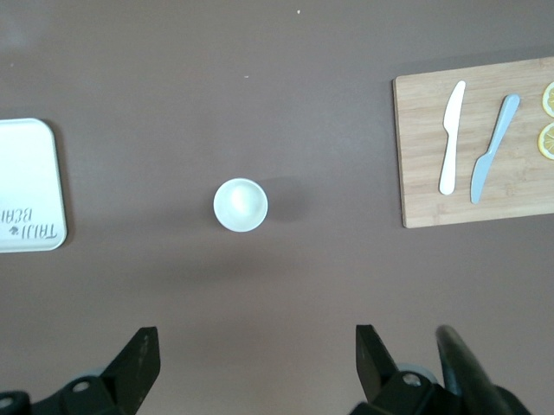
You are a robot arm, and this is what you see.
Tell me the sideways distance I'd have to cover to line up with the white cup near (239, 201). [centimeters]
left by 4.4cm
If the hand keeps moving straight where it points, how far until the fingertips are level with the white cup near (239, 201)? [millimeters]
332mm
